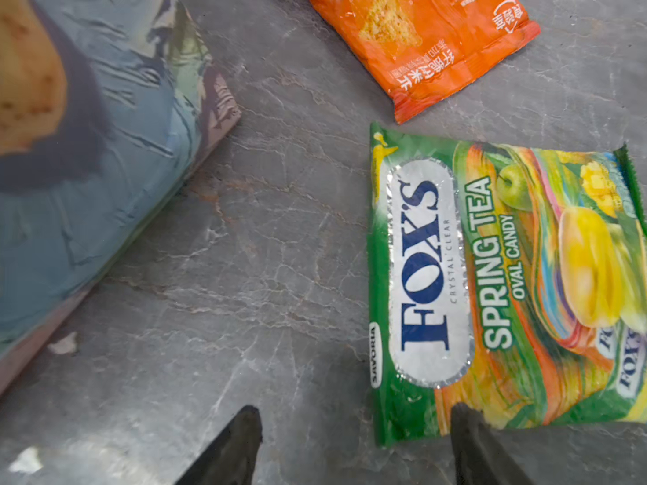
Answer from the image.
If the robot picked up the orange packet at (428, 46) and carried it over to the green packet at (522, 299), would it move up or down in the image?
down

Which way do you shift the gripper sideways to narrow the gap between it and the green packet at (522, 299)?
right

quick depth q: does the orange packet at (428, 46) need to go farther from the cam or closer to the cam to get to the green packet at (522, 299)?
closer

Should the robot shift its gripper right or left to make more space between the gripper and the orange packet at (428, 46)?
left

